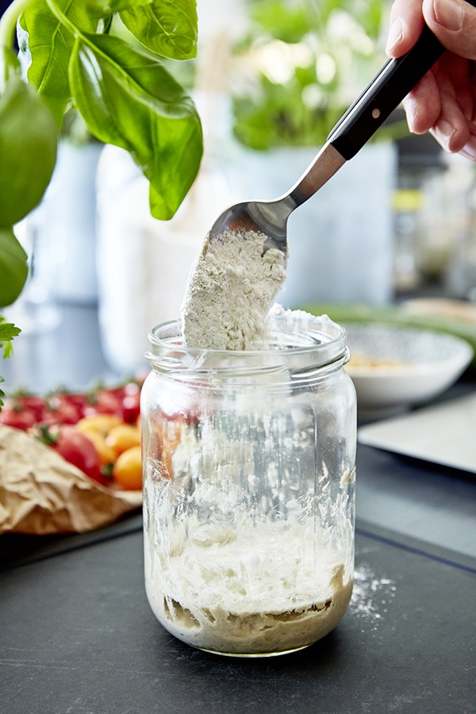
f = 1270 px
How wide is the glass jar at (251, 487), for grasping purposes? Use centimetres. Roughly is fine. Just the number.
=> 8
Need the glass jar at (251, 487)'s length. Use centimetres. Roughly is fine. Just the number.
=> 13
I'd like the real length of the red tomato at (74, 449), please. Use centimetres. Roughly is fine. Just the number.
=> 4
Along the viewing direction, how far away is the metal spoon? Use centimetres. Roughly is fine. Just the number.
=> 50
